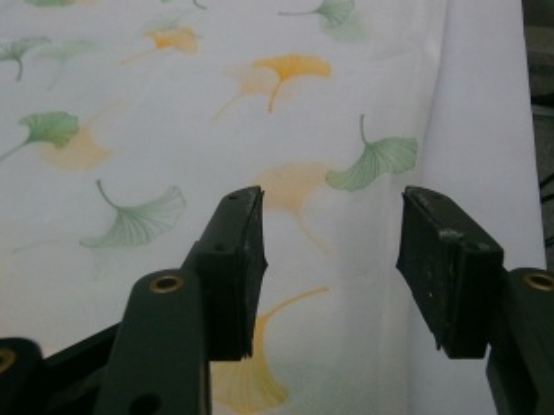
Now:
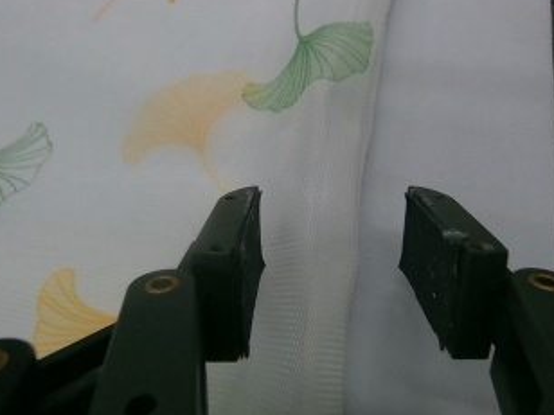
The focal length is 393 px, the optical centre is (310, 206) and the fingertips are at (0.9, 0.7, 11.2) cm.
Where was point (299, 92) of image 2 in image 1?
[370, 180]
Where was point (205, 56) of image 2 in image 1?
[297, 150]
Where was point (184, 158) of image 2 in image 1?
[285, 219]
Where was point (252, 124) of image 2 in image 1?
[334, 199]
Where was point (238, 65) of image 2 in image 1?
[320, 158]
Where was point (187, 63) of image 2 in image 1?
[284, 154]
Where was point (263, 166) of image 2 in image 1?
[344, 228]
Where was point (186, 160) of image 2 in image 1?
[286, 220]
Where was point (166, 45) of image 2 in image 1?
[268, 140]
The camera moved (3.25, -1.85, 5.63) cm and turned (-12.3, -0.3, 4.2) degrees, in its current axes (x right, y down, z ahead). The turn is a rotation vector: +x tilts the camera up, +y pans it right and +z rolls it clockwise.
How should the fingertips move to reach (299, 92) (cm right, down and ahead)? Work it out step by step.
Same point in image 1: (370, 180)
Lens distortion: small
Corrected for the turn = (370, 180) rotated by (12.3, 0.3, -4.2) degrees = (369, 88)
Shift in x = 369 - 299 = 70 px
Pixels from centre = 369 - 310 = 59 px
Depth = (focal length × move right - pixels from centre × move ahead) / shift = (393 × 3.25 - 59 × 5.63) / 70 = (1277.25 - 332.17) / 70 = 945.08 / 70 = 13.5 cm
Right of the camera = (x - centre x) × depth / focal length = (299 - 310) × 13.5 / 393 = -0.4 cm
Down from the camera = (y - centre y) × depth / focal length = (92 - 206) × 13.5 / 393 = -3.9 cm
From the fingertips = (right, down, depth) - fingertips = (-0.4, -3.9, 13.5) - (0.9, 0.7, 11.2) = (-1.3, -4.6, 2.3) cm
Between the fingers? no
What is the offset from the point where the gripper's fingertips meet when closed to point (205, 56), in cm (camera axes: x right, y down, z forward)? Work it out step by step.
Same point in image 1: (297, 150)
Lens distortion: small
Corrected for the turn = (297, 150) rotated by (12.3, 0.3, -4.2) degrees = (291, 61)
Shift in x = 291 - 205 = 86 px
Pixels from centre = 291 - 310 = -19 px
Depth = (focal length × move right - pixels from centre × move ahead) / shift = (393 × 3.25 - (-19) × 5.63) / 86 = (1277.25 - (-106.97)) / 86 = 1384.22 / 86 = 16.1 cm
Right of the camera = (x - centre x) × depth / focal length = (205 - 310) × 16.1 / 393 = -4.3 cm
Down from the camera = (y - centre y) × depth / focal length = (56 - 206) × 16.1 / 393 = -6.1 cm
From the fingertips = (right, down, depth) - fingertips = (-4.3, -6.1, 16.1) - (0.9, 0.7, 11.2) = (-5.2, -6.8, 4.9) cm
Between the fingers? no
